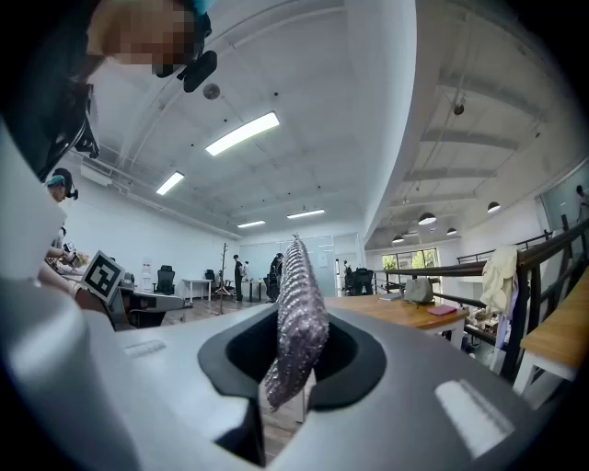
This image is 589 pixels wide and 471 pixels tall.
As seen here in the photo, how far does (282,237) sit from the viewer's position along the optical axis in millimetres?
5560

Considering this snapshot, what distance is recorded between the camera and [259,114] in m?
2.042

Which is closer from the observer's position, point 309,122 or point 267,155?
point 309,122

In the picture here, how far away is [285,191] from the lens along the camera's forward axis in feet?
14.902

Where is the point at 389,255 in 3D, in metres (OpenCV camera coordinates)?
(4.520, 0.918, 5.828)

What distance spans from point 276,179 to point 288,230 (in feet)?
7.232

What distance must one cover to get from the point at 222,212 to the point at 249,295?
3615 millimetres

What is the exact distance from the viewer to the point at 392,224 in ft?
19.434

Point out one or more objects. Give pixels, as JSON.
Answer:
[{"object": "scrubber", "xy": [296, 317]}]

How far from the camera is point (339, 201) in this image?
4.919 metres

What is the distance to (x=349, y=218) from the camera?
486.3 centimetres

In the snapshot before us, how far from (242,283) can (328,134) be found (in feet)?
18.757

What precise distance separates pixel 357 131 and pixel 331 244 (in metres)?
3.571

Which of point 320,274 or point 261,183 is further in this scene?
point 320,274

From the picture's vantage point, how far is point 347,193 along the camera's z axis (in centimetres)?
440.9

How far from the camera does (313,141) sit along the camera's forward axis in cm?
272.8

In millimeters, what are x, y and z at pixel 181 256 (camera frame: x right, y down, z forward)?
(-3869, 695, 3988)

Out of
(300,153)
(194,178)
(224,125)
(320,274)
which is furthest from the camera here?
(320,274)
